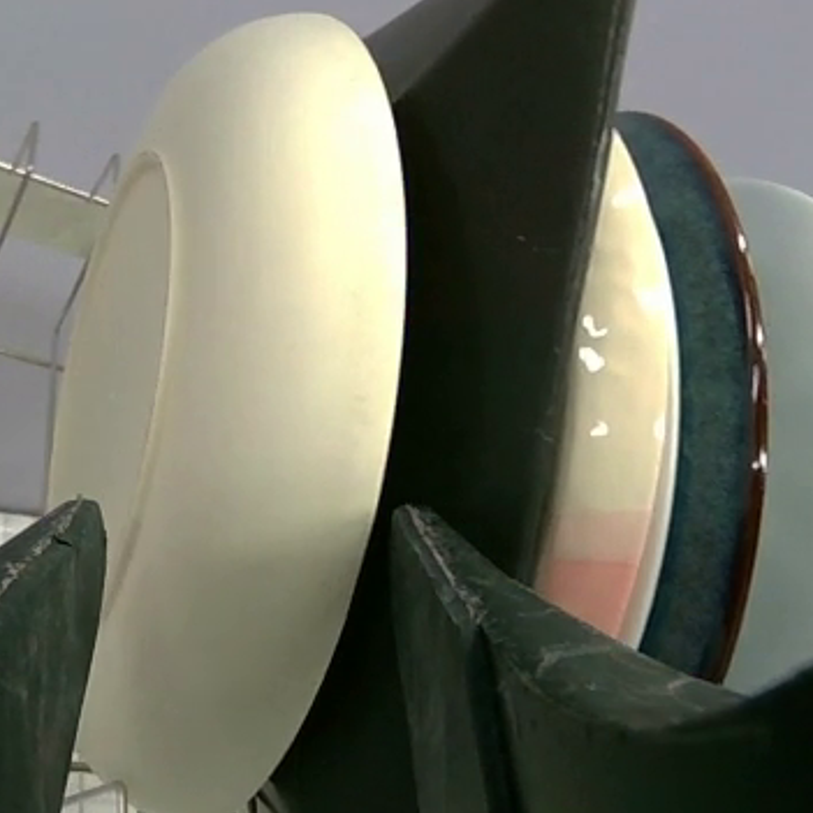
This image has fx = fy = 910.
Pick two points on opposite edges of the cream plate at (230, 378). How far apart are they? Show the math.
True size ≈ 15.8 cm
Edge pixels: (146, 811), (305, 16)
Apparent size = √((305 - 146)² + (811 - 16)²) = 811 px
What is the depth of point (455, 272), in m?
0.160
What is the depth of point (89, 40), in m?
0.387
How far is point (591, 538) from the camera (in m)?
0.156
